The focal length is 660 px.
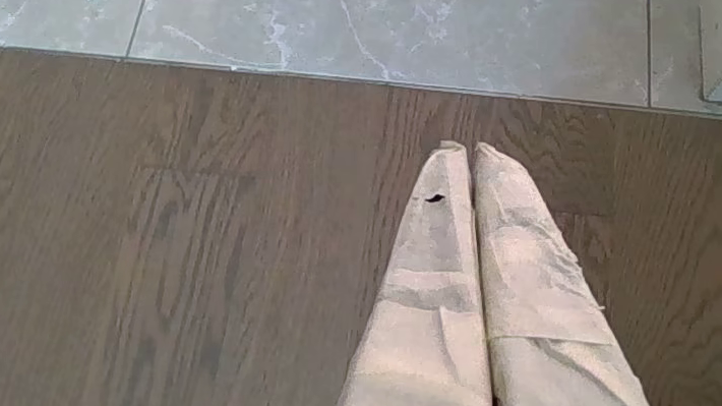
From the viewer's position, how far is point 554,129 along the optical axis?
748 millimetres

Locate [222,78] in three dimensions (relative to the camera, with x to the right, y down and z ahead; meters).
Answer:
(-0.165, -0.148, 0.800)

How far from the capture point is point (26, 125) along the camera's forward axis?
0.80 metres

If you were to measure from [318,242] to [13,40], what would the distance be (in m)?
0.47

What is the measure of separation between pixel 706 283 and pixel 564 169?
0.632 ft

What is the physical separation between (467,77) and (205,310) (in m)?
0.40

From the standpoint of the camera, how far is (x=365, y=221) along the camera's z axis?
0.73 m

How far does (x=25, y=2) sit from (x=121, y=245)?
0.36 m

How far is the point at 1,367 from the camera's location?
70.7 cm

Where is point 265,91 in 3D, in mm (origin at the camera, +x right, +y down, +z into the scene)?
(-112, -133, 791)

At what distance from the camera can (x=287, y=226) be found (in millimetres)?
732

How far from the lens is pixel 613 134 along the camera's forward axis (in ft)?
2.43

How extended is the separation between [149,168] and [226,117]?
10.3 centimetres

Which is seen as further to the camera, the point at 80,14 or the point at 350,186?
the point at 80,14

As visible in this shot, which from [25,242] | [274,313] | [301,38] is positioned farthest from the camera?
[301,38]

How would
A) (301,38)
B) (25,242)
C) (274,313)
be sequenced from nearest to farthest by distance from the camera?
(274,313) → (25,242) → (301,38)

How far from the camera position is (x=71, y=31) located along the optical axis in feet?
2.75

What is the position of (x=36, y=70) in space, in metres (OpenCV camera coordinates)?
(-0.392, -0.160, 0.822)

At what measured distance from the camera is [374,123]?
76.7 centimetres

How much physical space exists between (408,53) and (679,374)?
468mm

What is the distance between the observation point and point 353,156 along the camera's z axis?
2.478ft

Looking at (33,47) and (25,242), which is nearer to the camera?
(25,242)

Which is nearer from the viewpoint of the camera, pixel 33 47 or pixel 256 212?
pixel 256 212
